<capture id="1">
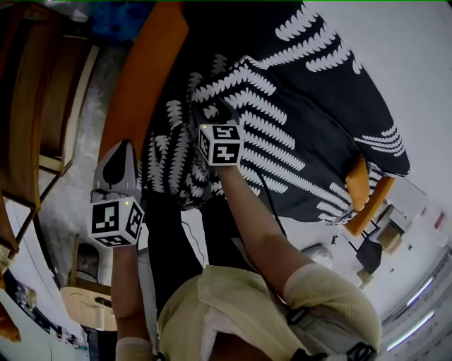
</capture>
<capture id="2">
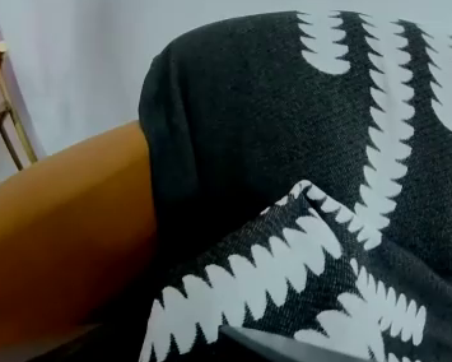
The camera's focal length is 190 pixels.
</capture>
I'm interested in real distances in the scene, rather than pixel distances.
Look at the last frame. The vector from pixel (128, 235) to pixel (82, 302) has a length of 8.1 cm.
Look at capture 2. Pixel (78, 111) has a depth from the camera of 45.2 cm.
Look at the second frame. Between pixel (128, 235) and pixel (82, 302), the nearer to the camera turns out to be pixel (82, 302).
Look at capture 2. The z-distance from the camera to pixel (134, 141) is 18.9 cm.
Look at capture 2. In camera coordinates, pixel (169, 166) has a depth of 21.7 cm.
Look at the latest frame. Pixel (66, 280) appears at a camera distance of 10.5 cm.
